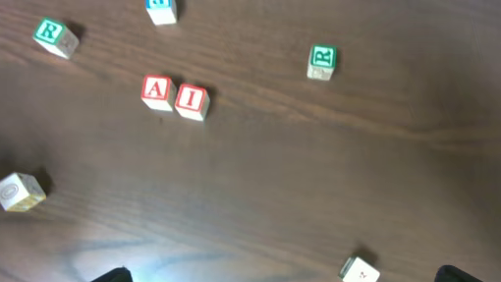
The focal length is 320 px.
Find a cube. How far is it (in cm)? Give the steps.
Location: (19, 192)
Endpoints: (7, 176), (29, 208)
Size in pixels = √((29 - 7)² + (208 - 176)²) = 39 px
Physical size ≈ 4.2 cm
Distance = focal length · physical size / size in pixels = 320 · 4.2 / 39 = 34.5 cm
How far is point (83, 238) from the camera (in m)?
0.368
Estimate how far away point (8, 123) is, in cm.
38.6
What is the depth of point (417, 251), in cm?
38.1
